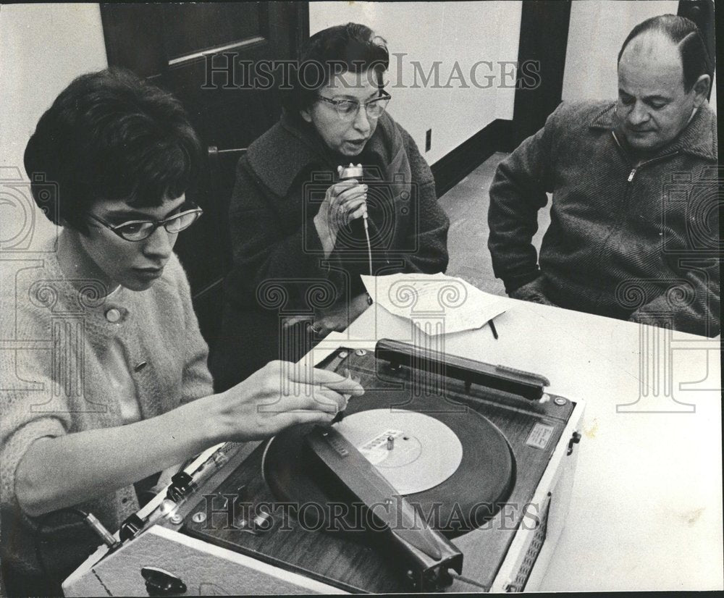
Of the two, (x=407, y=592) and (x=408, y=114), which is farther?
(x=408, y=114)

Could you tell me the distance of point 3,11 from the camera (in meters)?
0.96

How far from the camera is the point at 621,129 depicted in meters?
1.09

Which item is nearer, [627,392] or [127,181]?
[127,181]

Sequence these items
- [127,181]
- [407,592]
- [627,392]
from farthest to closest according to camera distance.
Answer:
[627,392], [127,181], [407,592]

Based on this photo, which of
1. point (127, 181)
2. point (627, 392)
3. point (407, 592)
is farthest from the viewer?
point (627, 392)

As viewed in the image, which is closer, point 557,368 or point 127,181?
point 127,181

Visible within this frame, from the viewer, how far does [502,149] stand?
1156 millimetres

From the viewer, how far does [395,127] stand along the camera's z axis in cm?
110

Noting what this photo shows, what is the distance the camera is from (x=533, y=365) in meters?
1.18

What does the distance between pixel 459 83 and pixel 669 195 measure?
0.38 metres

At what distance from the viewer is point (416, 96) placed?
3.53 feet

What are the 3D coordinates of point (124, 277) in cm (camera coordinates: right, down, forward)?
(-34, -3, 99)

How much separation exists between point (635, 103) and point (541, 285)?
0.33 m

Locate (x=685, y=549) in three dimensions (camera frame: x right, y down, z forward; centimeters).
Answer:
(47, 36, 100)

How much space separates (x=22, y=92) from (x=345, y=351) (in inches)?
23.4

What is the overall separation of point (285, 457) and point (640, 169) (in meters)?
0.71

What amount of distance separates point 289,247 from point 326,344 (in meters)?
0.18

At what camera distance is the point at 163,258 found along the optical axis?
1.02m

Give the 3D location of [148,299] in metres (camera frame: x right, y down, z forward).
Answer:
(-0.31, 0.00, 1.02)

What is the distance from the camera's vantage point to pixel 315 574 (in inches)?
30.5

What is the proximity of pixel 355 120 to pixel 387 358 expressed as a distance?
0.37 metres

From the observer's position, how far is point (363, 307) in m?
1.19
